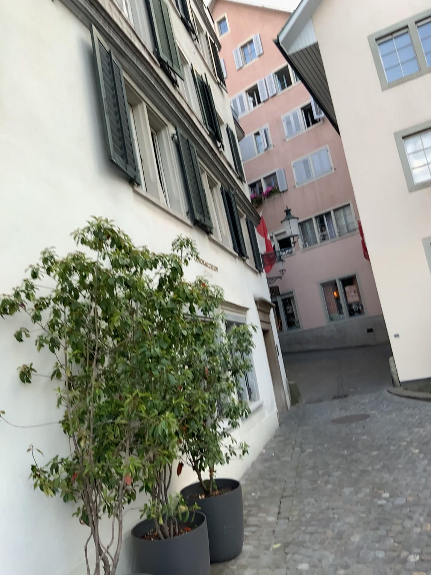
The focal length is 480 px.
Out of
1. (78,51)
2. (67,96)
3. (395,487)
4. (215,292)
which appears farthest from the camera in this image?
(395,487)

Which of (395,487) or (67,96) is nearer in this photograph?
(67,96)

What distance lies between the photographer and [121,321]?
2.70 metres

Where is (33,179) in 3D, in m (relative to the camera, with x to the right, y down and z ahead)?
(-1.31, -0.76, 3.45)

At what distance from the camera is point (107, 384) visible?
2.75m

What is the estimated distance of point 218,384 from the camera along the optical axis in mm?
3549

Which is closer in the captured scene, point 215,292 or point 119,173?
point 215,292

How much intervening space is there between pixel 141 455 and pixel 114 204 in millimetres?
2584

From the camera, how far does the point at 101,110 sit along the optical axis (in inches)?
181

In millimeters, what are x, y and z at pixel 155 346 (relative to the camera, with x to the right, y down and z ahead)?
(-345, 337, 2697)

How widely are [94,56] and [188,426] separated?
12.0 feet

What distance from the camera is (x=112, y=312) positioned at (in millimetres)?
2695

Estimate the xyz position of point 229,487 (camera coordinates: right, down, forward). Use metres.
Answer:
(0.11, 1.70, 4.07)

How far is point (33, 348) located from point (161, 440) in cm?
108

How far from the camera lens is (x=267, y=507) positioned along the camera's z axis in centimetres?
475

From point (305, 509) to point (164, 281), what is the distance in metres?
2.93

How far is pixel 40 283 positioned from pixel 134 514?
1714 millimetres

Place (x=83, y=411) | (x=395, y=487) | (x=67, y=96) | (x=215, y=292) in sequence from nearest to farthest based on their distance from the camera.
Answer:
1. (x=83, y=411)
2. (x=215, y=292)
3. (x=67, y=96)
4. (x=395, y=487)

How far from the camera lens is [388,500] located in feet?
14.8

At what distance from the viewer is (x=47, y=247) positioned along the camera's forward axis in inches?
133

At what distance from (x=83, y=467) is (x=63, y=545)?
0.70 m

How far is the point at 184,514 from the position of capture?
3.57m
